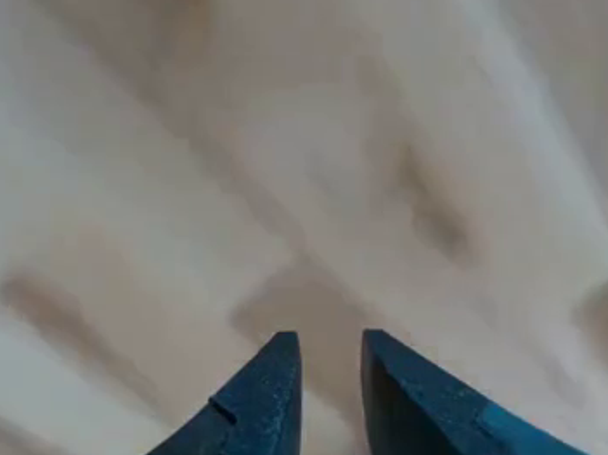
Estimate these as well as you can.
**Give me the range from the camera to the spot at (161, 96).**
164 mm

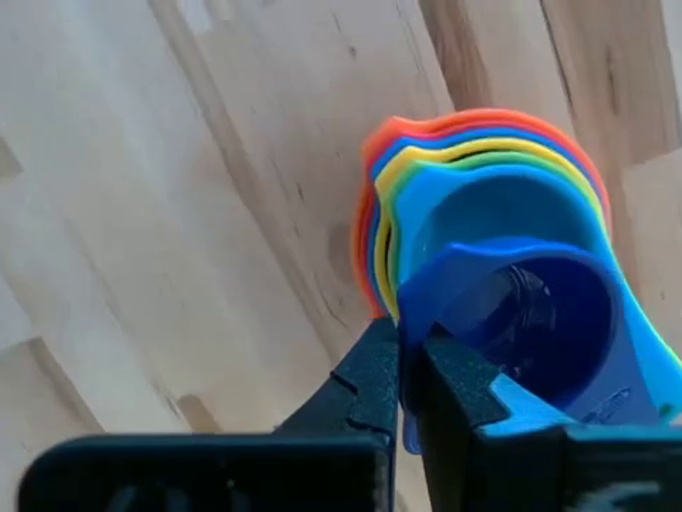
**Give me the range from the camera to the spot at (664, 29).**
177 mm

